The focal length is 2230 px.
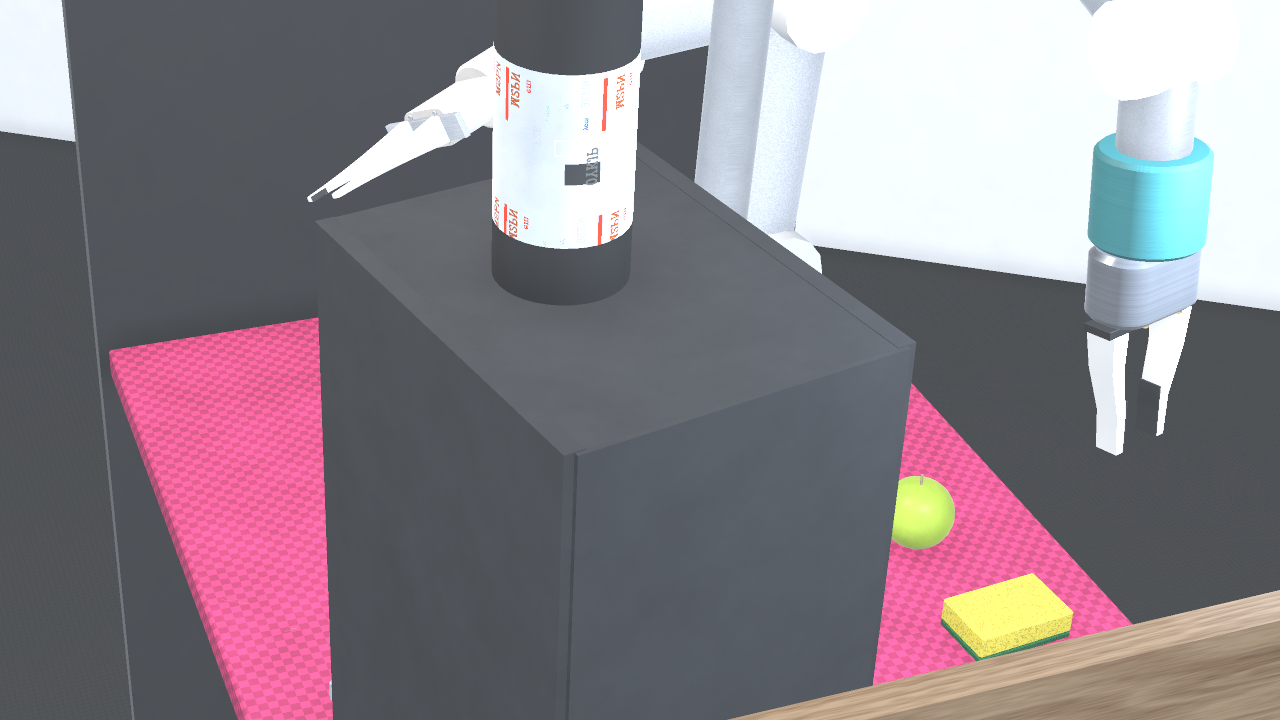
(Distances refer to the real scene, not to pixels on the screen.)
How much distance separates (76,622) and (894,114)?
6.054 ft

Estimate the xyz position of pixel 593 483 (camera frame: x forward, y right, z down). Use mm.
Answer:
(1255, -26, 69)

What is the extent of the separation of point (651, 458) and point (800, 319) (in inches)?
6.36

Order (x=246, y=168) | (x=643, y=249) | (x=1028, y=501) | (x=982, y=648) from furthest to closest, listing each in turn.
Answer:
(x=1028, y=501) → (x=246, y=168) → (x=982, y=648) → (x=643, y=249)

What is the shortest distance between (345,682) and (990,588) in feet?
1.940

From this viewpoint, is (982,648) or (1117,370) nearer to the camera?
(1117,370)

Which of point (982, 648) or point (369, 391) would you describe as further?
point (982, 648)

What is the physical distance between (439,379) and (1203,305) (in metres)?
3.218

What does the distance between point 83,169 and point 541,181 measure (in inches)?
36.39

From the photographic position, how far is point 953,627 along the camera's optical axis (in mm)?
1897

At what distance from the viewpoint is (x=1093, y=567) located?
3.586m

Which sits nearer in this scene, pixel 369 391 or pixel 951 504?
pixel 369 391

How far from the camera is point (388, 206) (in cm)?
147.8

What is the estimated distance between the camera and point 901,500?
1.979 m

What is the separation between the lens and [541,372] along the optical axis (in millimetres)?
1310

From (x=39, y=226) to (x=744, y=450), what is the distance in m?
3.338

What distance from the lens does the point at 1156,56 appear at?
4.399 feet

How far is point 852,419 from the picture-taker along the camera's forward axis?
1.353m

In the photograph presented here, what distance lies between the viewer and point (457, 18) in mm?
2194

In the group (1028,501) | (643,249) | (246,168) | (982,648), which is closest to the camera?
(643,249)

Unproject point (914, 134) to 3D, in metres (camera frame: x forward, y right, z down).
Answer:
(4.298, 0.529, -0.435)

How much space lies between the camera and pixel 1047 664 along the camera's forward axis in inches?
40.17

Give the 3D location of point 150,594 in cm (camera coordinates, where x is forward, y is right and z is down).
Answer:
(240.6, -52.8, 25.3)
